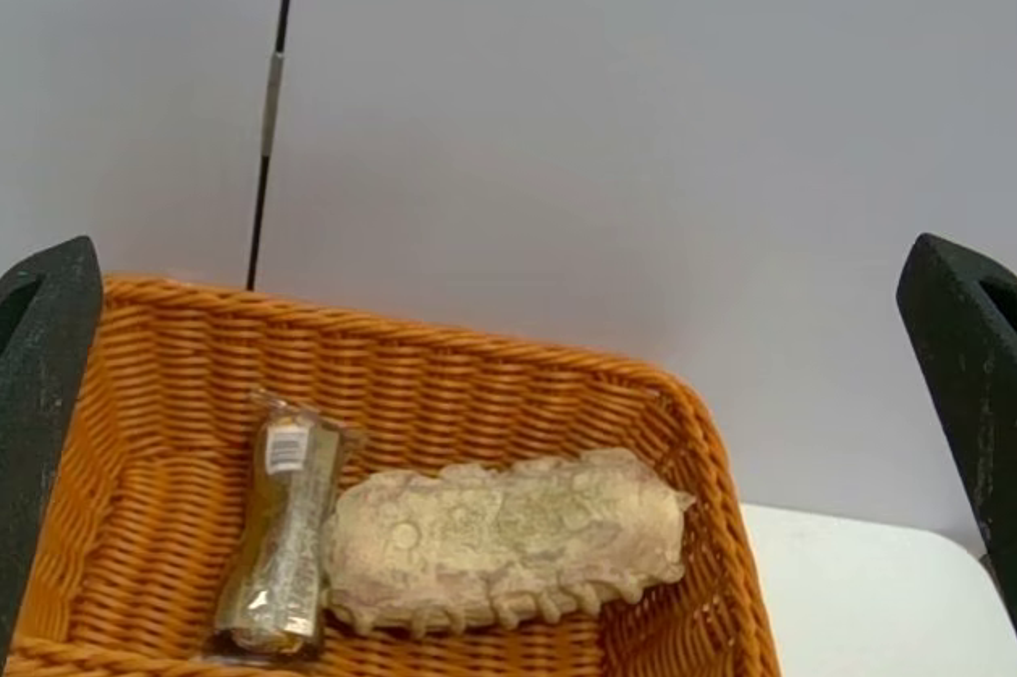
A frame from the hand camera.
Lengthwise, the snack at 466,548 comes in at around 14.3 cm.
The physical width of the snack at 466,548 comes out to 6.1 cm.
